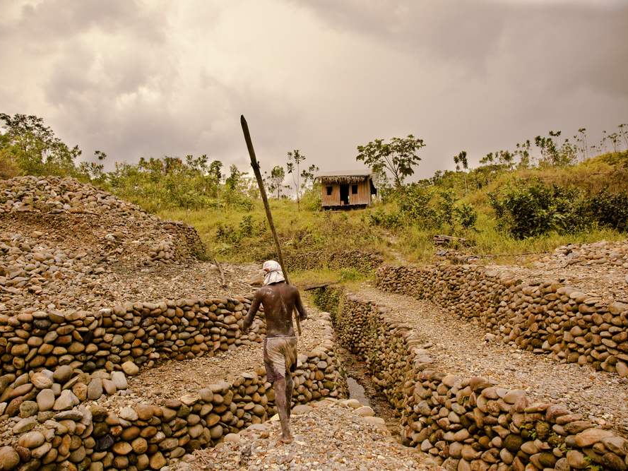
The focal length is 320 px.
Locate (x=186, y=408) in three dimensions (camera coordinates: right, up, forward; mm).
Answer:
(-1761, -2389, 4280)

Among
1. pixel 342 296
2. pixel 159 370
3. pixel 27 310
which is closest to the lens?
pixel 27 310

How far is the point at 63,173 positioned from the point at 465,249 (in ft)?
55.1

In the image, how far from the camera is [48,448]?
3.17 m

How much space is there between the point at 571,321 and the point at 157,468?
649cm

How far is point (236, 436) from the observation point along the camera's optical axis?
171 inches

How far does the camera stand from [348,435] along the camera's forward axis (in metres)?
4.23

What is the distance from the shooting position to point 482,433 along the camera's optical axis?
13.7 ft

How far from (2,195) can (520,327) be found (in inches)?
508

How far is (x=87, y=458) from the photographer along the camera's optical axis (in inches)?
137

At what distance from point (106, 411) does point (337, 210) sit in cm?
2213

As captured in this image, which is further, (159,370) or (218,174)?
(218,174)

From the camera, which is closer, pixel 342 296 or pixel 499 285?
pixel 499 285

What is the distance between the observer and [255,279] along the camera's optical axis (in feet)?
32.9

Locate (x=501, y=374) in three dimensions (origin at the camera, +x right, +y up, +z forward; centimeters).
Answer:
(287, -214, 500)

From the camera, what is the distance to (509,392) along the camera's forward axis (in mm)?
4045

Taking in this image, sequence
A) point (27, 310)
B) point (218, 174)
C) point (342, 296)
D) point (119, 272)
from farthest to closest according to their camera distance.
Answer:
1. point (218, 174)
2. point (342, 296)
3. point (119, 272)
4. point (27, 310)

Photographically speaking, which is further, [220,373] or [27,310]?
[220,373]

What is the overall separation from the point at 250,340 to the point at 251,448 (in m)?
3.29

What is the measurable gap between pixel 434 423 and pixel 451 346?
2239 mm

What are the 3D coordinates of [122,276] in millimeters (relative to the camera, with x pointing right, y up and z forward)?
(-4397, -941, 7039)

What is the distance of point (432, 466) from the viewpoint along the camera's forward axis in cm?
401

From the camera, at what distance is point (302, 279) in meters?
14.0
